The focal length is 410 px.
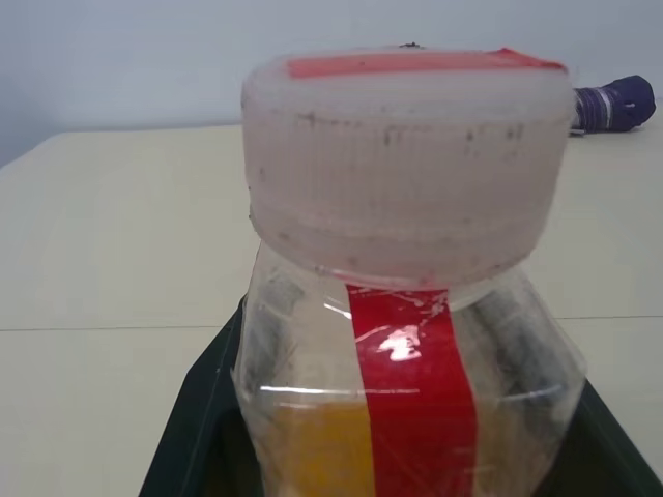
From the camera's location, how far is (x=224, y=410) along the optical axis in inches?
2.42

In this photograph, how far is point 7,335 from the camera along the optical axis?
9.93 inches

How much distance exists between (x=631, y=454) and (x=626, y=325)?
19.8 centimetres

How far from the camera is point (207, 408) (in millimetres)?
61

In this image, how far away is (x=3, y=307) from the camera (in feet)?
0.91

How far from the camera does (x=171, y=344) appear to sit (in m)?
0.23

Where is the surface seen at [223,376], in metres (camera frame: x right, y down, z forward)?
(-0.018, 0.020, 0.067)

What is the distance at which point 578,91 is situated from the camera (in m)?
0.45

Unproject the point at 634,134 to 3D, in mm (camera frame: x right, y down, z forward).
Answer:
(344, -136, 461)

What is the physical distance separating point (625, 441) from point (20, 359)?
0.939 ft

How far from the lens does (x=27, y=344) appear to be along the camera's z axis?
0.24 meters

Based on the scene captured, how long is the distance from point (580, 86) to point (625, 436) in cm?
60.1

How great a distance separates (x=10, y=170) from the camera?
509 millimetres

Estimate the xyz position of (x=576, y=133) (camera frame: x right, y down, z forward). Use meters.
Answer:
(0.277, -0.137, 0.461)

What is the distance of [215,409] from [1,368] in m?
0.24

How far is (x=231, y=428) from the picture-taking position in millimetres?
61
